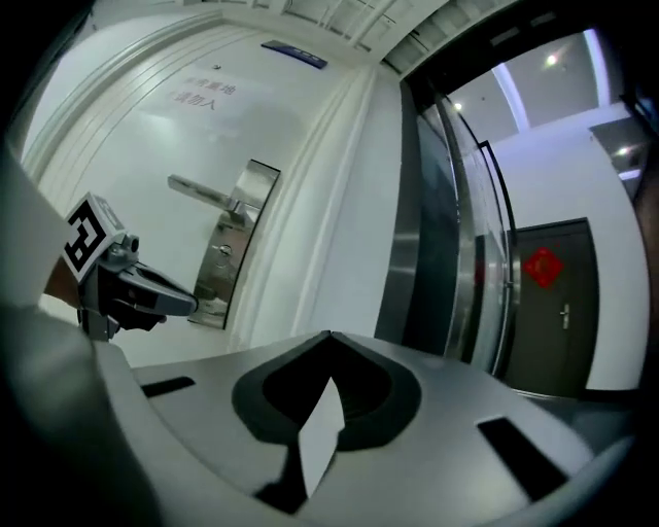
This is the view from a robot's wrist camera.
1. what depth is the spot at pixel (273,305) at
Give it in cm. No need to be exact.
24 cm.
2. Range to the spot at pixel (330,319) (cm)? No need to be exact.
29 cm.
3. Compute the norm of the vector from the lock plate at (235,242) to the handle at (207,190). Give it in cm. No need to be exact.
10 cm.
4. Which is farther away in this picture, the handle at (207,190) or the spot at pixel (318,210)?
The spot at pixel (318,210).
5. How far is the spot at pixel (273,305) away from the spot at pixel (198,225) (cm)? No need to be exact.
20 cm.
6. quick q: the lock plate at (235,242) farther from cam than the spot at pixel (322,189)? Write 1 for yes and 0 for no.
0
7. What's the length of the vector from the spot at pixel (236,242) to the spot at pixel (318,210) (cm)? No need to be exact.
16 cm.
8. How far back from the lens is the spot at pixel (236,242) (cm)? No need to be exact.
24 cm.
